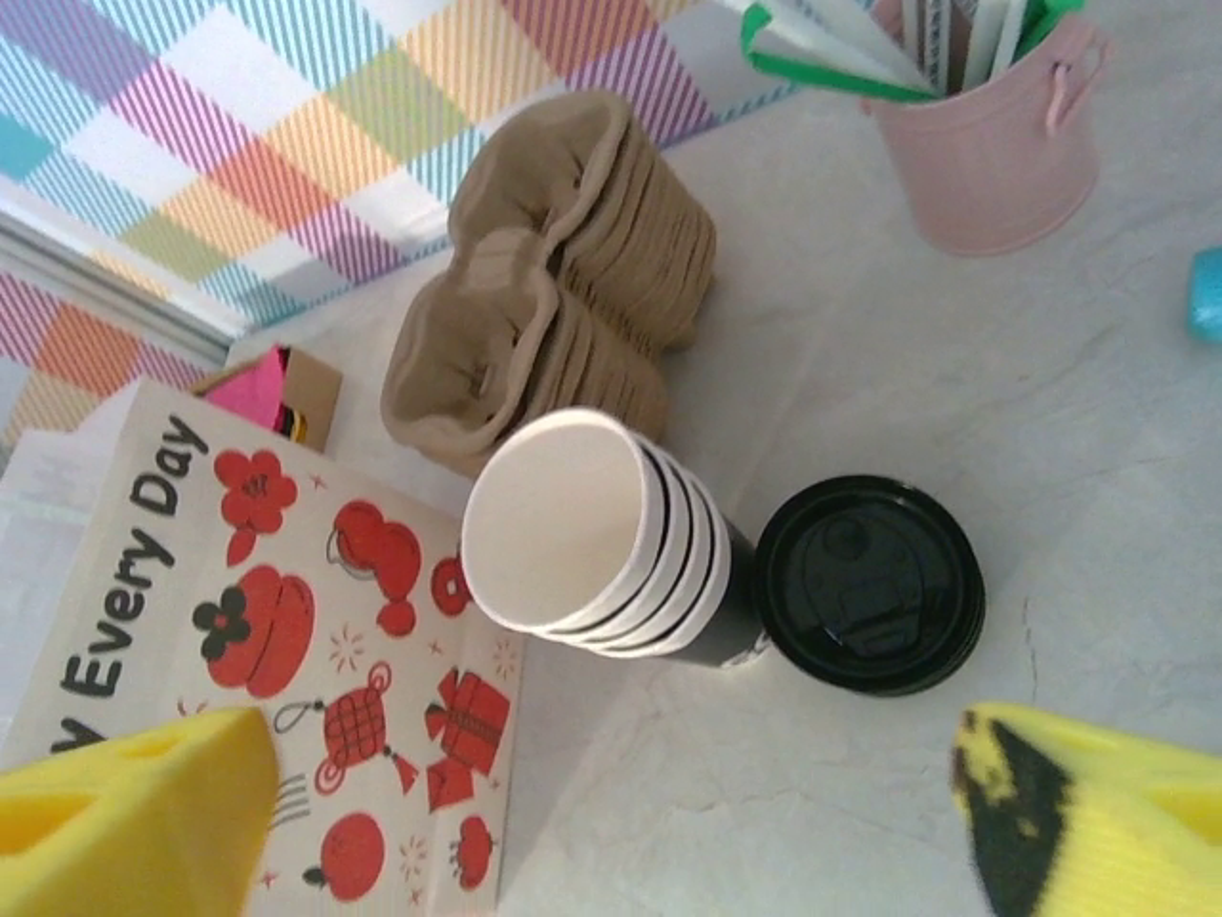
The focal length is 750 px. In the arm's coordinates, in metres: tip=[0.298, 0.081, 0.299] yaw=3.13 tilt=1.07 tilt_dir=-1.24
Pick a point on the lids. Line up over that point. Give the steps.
Lids: pixel (871, 585)
Where the gripper would land: (983, 834)
Error right in the picture ≈ -0.016 m
Error up in the picture ≈ 0.096 m
Picture right, in the arm's axes = (cos(yaw), sin(yaw)) = (cos(3.13), sin(3.13)) = (-1.000, 0.012)
Picture up, in the arm's axes = (-sin(yaw), cos(yaw)) = (-0.012, -1.000)
Move = error right × picture right + error up × picture up = -0.016 × (-1.000, 0.012) + 0.096 × (-0.012, -1.000) = (0.015, -0.096) m
New position = tip + move = (0.298, 0.081) + (0.015, -0.096) = (0.313, -0.015) m
Length of the move = √(0.015² + (-0.096)²) = 0.097 m
Already lined up (within 0.02 m)? 0.097 ≥ 0.02, so no
